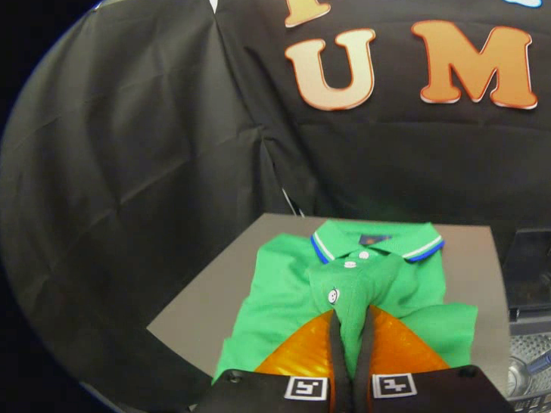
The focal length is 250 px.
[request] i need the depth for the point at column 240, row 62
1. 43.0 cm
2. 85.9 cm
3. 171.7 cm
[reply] 2
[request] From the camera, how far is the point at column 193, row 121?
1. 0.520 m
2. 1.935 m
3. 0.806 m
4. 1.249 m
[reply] 3
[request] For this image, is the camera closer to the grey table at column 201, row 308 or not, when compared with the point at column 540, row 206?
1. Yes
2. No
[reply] 1
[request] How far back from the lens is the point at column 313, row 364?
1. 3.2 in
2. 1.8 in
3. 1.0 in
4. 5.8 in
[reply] 1
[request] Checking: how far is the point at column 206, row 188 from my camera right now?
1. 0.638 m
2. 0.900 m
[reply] 2
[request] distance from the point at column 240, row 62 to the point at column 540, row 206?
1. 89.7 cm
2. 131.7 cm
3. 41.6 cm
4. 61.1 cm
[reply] 2
